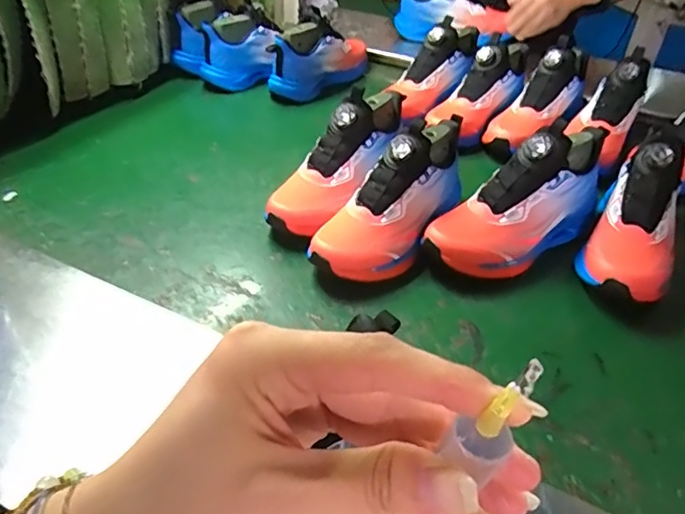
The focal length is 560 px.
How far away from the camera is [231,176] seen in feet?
2.639

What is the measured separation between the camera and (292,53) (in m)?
0.967

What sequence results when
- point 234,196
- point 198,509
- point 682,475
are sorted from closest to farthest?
point 198,509 < point 682,475 < point 234,196

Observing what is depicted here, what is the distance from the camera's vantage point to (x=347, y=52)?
105.9cm

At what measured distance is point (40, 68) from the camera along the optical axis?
80.6cm

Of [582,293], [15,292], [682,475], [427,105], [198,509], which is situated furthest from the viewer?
[427,105]

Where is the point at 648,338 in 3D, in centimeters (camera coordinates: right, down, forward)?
(32.0, 8.5, 58.6)

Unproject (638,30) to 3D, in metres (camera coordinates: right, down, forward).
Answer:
(0.814, -0.622, 1.543)

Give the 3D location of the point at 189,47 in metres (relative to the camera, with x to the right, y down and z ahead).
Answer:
(-0.277, -0.379, 1.018)

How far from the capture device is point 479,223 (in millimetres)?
644

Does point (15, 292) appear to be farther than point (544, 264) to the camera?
No

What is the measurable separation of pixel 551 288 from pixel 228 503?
21.89 inches

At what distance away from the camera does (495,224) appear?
0.641m

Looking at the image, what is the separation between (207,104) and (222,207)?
0.313m

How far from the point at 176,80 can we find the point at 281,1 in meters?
0.312

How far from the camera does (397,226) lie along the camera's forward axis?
25.50 inches

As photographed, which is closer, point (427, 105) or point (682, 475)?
point (682, 475)

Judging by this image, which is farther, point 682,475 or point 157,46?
point 157,46

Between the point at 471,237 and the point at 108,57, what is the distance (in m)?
0.654

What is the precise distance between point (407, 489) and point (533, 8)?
114.9 centimetres

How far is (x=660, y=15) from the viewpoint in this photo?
149.9 centimetres

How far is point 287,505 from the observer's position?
6.19 inches

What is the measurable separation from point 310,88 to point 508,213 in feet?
1.671
